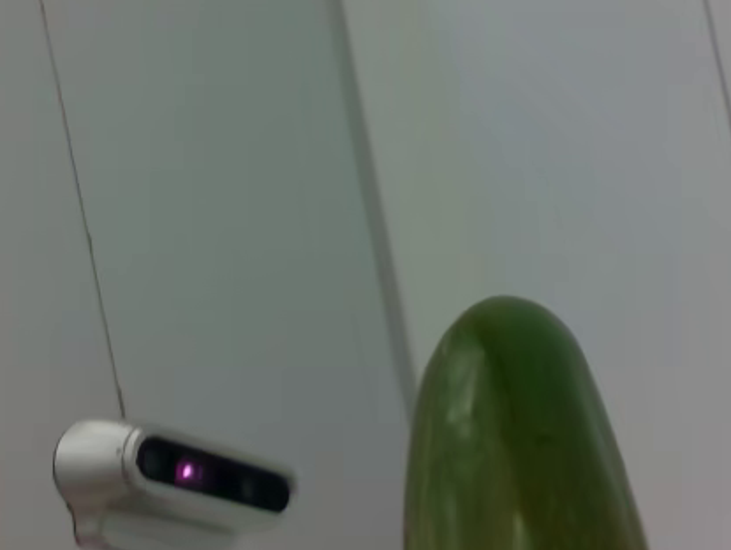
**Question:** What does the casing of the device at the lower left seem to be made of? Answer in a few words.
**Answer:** Smooth metal or hard plastic

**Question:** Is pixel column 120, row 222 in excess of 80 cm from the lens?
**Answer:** Yes

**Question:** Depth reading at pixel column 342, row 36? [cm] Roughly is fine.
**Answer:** Approximately 115 cm

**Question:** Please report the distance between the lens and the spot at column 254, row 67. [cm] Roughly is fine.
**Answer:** Approximately 114 cm

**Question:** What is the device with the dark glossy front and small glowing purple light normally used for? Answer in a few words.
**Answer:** Capturing images or sensing depth

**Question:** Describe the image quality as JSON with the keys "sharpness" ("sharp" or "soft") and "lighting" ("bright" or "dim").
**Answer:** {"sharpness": "soft", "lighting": "dim"}

